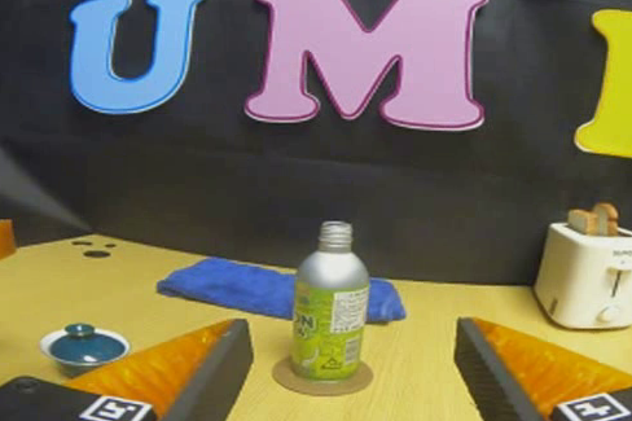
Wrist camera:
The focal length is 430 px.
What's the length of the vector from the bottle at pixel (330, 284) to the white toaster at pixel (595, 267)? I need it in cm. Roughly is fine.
37 cm
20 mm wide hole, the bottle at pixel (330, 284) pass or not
no
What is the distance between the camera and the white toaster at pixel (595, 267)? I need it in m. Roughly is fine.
0.48 m
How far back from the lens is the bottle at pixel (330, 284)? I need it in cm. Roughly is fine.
34 cm
